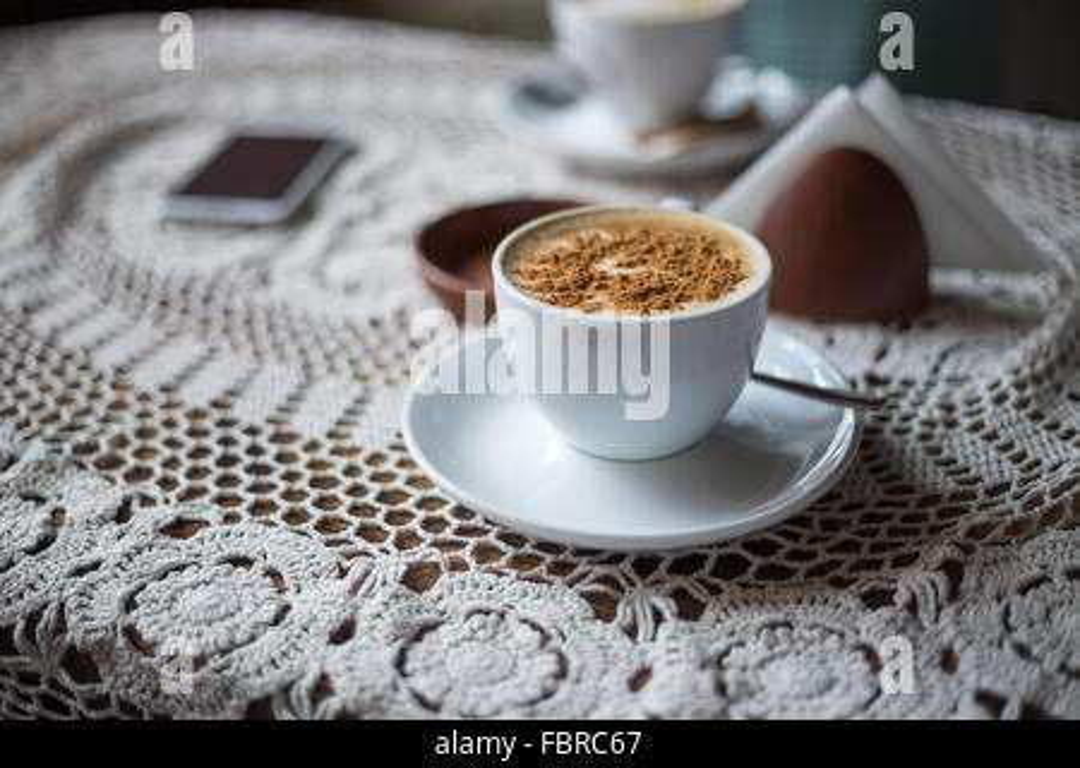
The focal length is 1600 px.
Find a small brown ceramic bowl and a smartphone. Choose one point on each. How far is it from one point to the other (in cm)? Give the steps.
Small brown ceramic bowl: at (474, 248), depth ≈ 69.3 cm
Smartphone: at (258, 176), depth ≈ 75.4 cm
Difference across the image ≈ 11.1 cm
Depth difference = 75.4 − 69.3 = 6.1 cm
Total distance = √(difference across the image² + depth difference²) = √(11.1² + 6.1²) = 12.7 cm
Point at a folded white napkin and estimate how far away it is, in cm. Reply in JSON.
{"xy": [908, 159], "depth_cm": 65.0}
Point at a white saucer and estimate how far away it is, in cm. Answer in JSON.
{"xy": [637, 493], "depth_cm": 54.5}
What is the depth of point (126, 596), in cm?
52.3
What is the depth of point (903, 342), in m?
0.634
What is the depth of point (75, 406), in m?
0.613
